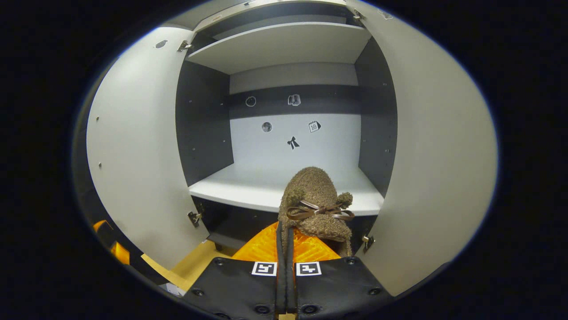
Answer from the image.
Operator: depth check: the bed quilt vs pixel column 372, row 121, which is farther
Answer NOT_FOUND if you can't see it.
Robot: NOT_FOUND
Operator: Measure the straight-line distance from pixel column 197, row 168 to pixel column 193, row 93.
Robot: ~25.7 centimetres
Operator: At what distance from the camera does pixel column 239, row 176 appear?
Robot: 43.8 centimetres, roughly.
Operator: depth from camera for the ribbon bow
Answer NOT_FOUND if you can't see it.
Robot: About 12.0 centimetres from the camera.
